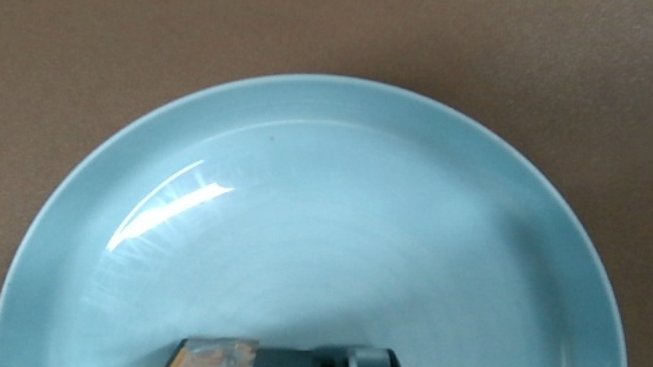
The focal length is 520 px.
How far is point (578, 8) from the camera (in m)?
0.16
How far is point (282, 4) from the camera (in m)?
0.16
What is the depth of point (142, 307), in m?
0.16
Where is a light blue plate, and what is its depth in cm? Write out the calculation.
Pixel: (292, 210)
Edge pixels: (15, 259), (608, 284)
Span in the image = sqrt((608 - 15)**2 + (284 - 259)**2) = 594 px
Actual span ~ 16.8 cm
Depth = focal length * actual span / span in the image = 520 * 16.8 / 594 = 14.7 cm
